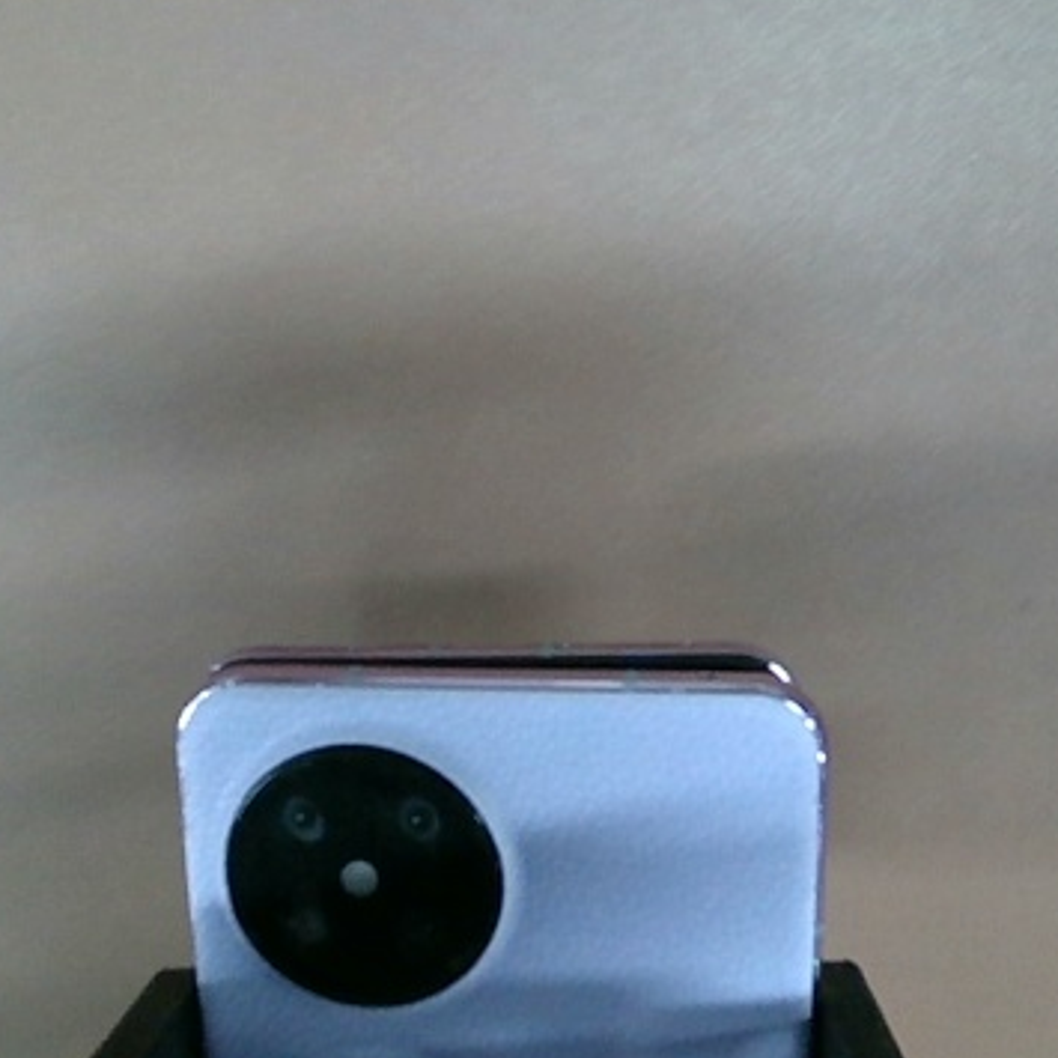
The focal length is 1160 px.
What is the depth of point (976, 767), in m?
0.234
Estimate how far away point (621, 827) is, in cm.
12.5
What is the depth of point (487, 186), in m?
0.207
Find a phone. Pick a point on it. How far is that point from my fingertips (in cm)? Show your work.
Where the fingertips would meet: at (509, 999), depth ≈ 16.4 cm
Phone: at (502, 886), depth ≈ 12.6 cm
Ahead = object depth − fingertip depth = 12.6 − 16.4 = -3.8 cm
Right of the fingertips ≈ 0.2 cm
Down from the fingertips ≈ -2.6 cm
Distance = √(ahead² + right² + down²) = √((-3.8)² + 0.2² + (-2.6)²) = 4.6 cm
